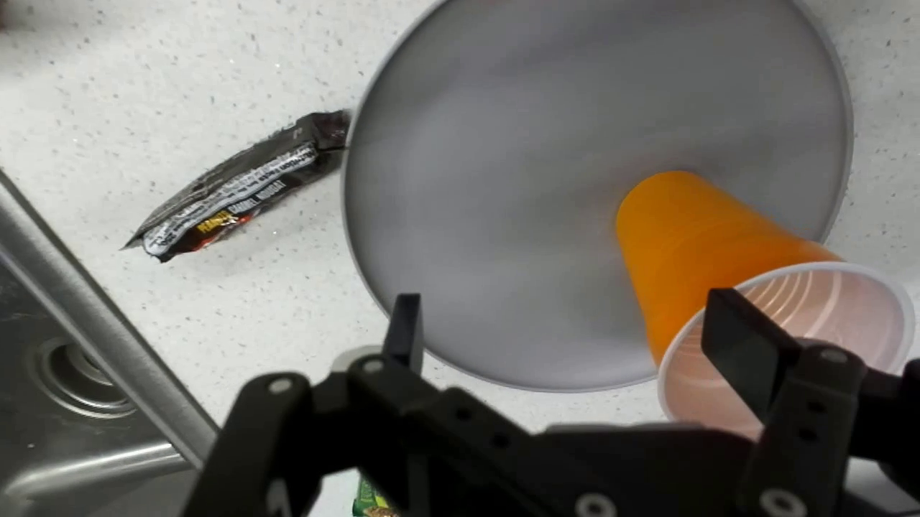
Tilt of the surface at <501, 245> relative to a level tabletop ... 1°
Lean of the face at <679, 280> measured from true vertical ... 4°
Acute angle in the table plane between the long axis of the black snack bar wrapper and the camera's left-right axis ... 28°
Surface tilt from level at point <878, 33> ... 0°
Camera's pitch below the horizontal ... 58°
